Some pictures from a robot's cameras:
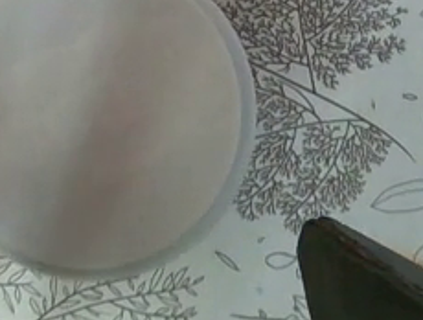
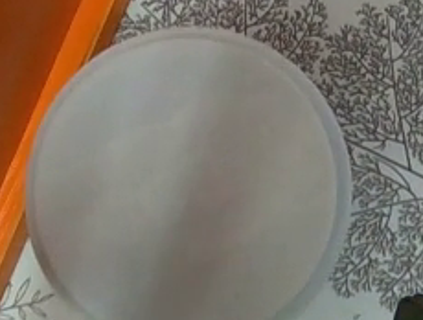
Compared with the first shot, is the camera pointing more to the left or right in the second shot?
left
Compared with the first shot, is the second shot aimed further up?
yes
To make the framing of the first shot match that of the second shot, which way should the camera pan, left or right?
left
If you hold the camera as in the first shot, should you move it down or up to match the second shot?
up
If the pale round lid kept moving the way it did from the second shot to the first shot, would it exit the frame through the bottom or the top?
the top
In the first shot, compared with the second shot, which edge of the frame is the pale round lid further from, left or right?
right
